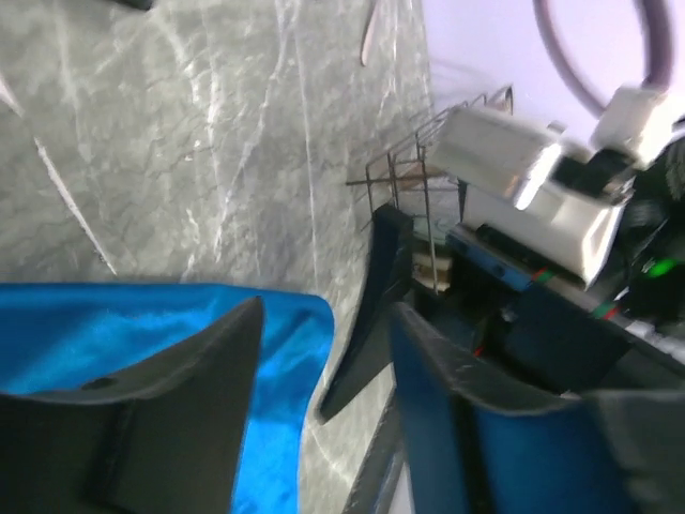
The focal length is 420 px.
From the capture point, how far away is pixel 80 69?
173 millimetres

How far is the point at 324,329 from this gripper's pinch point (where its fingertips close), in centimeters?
17.1

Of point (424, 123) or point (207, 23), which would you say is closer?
point (207, 23)

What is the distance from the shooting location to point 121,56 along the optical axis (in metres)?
0.189

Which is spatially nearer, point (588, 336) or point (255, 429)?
point (588, 336)

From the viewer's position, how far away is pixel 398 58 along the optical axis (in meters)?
0.515

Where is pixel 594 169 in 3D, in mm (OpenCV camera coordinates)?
(72, -26, 119)

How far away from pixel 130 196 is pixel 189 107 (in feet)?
0.207

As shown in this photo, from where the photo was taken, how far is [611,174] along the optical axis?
0.119 metres

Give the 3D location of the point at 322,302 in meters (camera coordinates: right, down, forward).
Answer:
(-0.014, 0.033, 0.320)

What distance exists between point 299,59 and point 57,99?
7.71 inches

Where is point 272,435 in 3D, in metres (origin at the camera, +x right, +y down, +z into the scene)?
(-0.048, 0.123, 0.293)

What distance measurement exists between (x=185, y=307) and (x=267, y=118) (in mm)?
142

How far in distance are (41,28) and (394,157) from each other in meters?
0.392

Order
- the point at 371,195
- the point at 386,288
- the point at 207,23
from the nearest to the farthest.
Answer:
1. the point at 386,288
2. the point at 207,23
3. the point at 371,195

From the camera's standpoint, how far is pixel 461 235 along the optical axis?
0.618 feet

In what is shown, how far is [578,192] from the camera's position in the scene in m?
0.124

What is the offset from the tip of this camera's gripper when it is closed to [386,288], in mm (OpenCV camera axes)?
(28, -3, 58)

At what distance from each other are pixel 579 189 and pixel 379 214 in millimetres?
90

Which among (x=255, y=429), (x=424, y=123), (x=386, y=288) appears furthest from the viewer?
(x=424, y=123)

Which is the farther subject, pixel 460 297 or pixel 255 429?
pixel 255 429

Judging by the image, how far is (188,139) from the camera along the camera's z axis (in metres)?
0.225

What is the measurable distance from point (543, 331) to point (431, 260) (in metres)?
0.060

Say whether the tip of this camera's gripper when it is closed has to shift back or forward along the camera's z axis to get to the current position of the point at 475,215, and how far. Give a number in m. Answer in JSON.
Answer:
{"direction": "forward", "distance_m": 0.033}

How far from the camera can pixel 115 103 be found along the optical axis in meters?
0.187

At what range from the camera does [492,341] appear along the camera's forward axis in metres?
0.212

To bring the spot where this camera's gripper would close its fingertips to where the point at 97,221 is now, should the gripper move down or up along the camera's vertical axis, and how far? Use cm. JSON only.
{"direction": "up", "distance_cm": 3.4}
